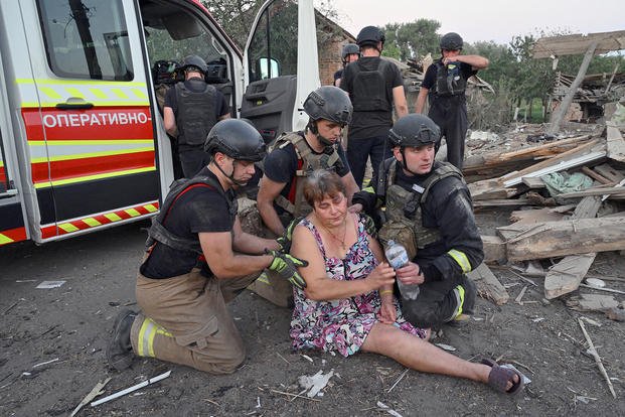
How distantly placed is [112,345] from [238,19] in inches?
352

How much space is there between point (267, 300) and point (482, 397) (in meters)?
1.77

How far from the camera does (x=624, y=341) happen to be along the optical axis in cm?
281

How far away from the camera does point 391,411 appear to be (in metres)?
2.23

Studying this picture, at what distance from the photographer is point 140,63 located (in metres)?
3.95

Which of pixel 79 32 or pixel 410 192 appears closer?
pixel 410 192

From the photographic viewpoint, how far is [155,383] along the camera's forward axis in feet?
8.24

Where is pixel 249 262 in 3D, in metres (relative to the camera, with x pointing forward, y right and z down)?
(2.44, -0.36, 0.30)

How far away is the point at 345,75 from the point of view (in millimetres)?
4812

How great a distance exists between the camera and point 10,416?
229 cm

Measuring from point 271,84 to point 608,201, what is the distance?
387 centimetres

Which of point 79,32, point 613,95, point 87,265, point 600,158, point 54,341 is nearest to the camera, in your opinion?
point 54,341

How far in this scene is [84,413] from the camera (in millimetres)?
2295

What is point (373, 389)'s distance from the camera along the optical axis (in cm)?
240

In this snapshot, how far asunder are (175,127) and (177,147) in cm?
39

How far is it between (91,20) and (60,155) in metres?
1.18

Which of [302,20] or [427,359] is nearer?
[427,359]

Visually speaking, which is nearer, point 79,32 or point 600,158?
point 79,32

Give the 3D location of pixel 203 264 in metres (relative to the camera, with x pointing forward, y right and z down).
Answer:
(2.69, -0.68, 0.35)

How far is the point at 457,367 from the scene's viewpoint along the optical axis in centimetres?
239

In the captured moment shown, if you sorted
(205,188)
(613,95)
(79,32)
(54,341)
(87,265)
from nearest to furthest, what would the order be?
1. (205,188)
2. (54,341)
3. (79,32)
4. (87,265)
5. (613,95)

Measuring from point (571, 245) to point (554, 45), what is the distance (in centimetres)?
822

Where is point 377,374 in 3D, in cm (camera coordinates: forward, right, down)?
(252, 38, 96)
